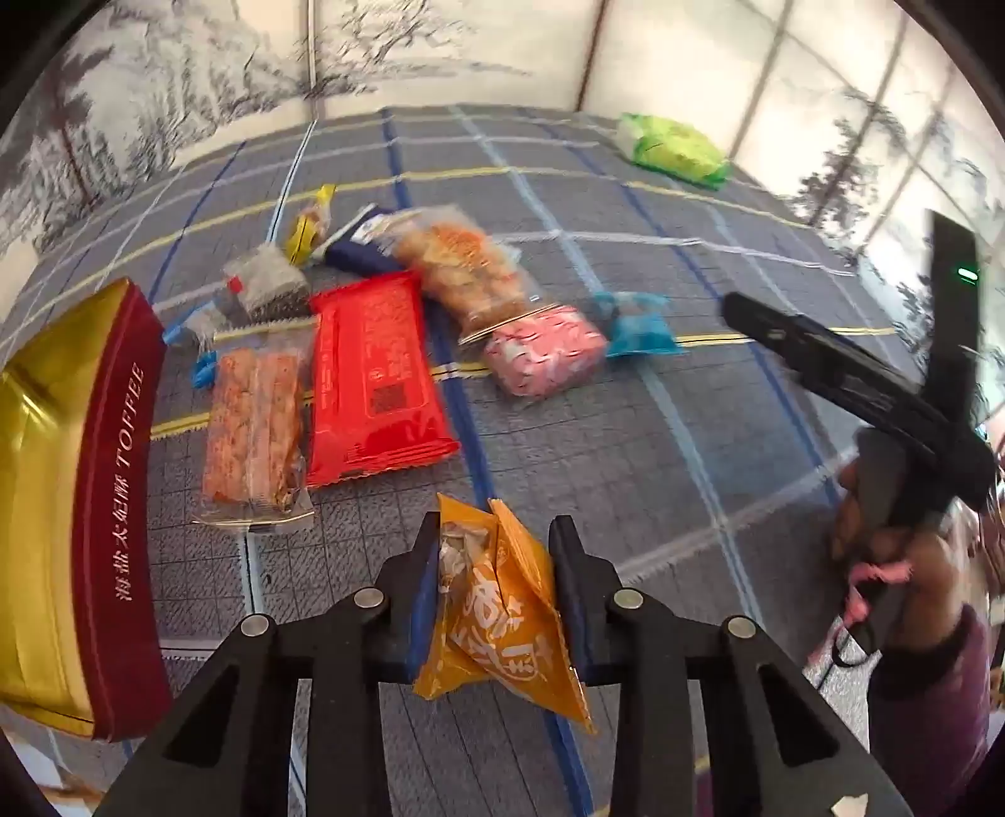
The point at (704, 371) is 0 cm above the table.
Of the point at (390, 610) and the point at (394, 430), the point at (394, 430) is lower.
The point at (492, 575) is 5 cm above the table.
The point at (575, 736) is 0 cm above the table.
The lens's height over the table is 15 cm.
